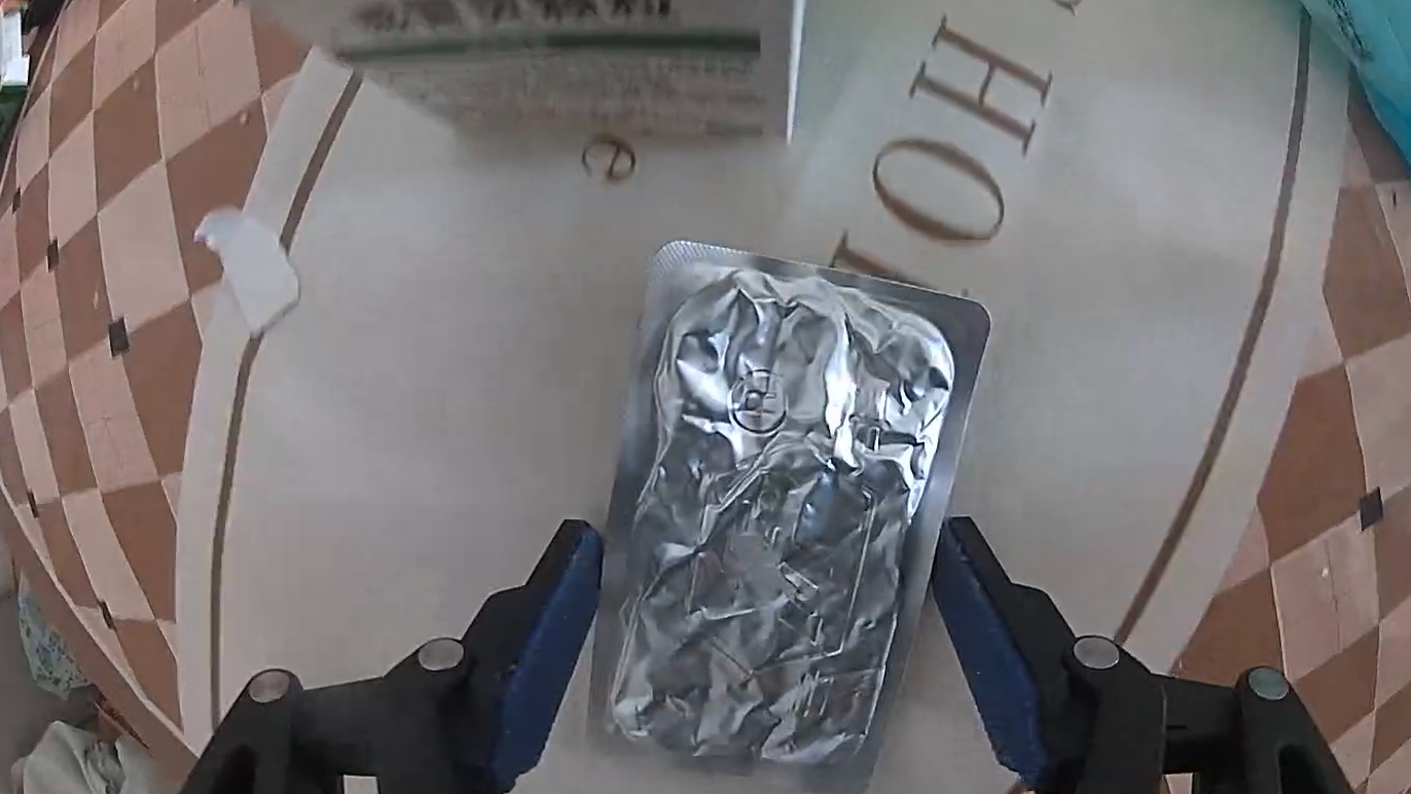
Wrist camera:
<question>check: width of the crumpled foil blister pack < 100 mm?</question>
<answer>Yes</answer>
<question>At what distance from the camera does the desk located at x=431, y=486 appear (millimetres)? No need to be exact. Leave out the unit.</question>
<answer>106</answer>
